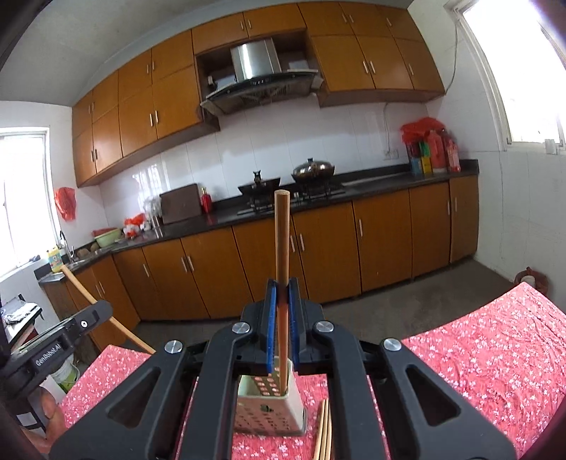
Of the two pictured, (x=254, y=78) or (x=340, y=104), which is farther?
(x=340, y=104)

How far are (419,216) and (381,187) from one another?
346 millimetres

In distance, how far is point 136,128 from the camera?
1.34 metres

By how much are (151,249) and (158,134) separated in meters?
0.88

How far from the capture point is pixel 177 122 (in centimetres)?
134.1

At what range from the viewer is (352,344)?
66 millimetres

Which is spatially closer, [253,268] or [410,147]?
[253,268]

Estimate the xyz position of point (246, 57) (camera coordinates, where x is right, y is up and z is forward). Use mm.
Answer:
(-272, 1306, 1257)

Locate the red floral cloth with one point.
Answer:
(495, 347)

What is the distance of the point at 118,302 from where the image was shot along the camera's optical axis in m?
1.35

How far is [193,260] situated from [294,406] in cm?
134.0

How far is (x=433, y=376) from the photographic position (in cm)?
4.5

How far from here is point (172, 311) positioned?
1.52 metres

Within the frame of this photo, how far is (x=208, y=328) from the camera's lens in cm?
147.5

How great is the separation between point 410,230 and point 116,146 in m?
2.42

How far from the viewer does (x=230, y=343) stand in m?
0.07

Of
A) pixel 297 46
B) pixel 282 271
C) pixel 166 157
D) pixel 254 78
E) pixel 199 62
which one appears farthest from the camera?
pixel 166 157

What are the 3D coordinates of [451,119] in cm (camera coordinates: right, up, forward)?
(146.1, 96.1, 128.0)
